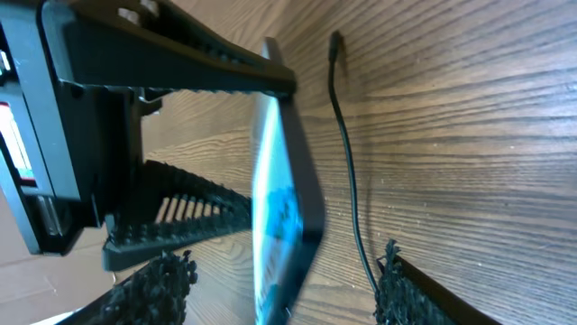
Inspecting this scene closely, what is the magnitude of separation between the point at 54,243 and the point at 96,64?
8.9 cm

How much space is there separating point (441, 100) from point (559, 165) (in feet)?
0.223

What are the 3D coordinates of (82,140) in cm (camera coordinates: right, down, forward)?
(-7.3, -0.7, 10.4)

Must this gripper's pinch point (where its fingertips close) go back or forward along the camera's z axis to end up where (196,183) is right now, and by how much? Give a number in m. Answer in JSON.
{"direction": "forward", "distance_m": 0.079}

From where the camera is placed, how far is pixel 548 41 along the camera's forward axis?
14.2cm

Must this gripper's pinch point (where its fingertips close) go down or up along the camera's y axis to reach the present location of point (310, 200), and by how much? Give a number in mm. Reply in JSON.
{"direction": "up", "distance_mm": 25}

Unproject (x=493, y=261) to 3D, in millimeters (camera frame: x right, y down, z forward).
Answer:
(122, 59, 171)

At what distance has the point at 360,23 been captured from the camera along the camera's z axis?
0.735ft

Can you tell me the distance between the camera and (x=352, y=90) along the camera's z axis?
0.236 metres

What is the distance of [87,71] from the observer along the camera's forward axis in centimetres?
8.3

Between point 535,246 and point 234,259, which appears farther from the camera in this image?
point 234,259

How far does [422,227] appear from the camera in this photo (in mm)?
202

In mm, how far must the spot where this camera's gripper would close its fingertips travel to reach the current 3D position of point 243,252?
339

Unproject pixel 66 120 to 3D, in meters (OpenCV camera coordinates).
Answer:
(-0.071, -0.013, 0.093)

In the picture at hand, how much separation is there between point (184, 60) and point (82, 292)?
877mm

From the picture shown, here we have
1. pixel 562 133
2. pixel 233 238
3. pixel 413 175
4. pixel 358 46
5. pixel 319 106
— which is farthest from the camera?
pixel 233 238

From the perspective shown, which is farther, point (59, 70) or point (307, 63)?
point (307, 63)

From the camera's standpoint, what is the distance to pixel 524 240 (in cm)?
15.8

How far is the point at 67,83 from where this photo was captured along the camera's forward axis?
0.090 m

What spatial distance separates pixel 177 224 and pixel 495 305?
7.44 inches

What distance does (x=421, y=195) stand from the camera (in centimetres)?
20.1

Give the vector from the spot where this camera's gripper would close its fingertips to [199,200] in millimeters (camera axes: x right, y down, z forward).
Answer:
(-50, -12, 76)

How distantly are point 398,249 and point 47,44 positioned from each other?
0.748 ft

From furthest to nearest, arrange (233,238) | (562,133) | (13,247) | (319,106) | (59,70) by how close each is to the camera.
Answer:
(13,247) > (233,238) > (319,106) > (562,133) > (59,70)

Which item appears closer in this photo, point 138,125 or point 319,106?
point 138,125

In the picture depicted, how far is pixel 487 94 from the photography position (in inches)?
6.45

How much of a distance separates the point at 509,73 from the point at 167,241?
0.645 feet
